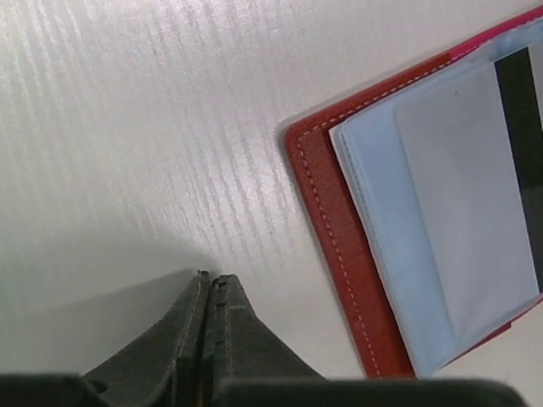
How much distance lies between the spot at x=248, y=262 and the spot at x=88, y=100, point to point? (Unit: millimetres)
63 millimetres
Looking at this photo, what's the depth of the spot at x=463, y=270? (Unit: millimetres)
177 millimetres
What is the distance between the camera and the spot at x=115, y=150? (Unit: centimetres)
13.3 centimetres
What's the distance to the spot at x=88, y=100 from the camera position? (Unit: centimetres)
12.8 centimetres
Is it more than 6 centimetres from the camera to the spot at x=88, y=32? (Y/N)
Y
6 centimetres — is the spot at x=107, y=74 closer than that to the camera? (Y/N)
N
